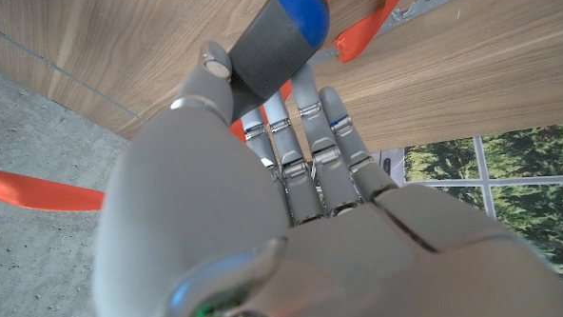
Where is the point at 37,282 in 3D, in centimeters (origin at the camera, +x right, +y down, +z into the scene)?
(-66.4, 31.0, 56.5)

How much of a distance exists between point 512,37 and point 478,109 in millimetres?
116

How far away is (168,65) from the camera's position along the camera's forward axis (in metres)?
0.40

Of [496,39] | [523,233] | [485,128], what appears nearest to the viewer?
[496,39]

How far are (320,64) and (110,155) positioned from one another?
0.77 meters

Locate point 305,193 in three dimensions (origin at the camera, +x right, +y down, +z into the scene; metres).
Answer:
(0.014, 0.019, 0.120)

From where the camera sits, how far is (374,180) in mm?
104

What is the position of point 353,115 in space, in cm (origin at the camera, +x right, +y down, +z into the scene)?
(13.7, -7.4, 40.7)

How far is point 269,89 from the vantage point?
128 mm

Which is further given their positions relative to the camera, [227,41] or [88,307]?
[88,307]

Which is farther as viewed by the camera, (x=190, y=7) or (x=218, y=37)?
(x=218, y=37)

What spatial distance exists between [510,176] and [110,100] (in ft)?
2.79

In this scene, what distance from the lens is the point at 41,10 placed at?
0.36m

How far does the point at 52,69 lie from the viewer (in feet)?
1.63

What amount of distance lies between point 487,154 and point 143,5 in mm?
587

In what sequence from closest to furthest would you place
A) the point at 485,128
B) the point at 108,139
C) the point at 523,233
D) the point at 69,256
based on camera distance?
the point at 523,233 < the point at 485,128 < the point at 69,256 < the point at 108,139

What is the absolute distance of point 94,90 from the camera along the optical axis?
0.54 meters

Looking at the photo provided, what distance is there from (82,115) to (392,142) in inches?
35.57

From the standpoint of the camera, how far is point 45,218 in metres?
0.59

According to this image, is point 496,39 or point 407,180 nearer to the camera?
point 496,39

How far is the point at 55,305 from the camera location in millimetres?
584

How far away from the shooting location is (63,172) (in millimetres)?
632

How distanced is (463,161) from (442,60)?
19.0cm
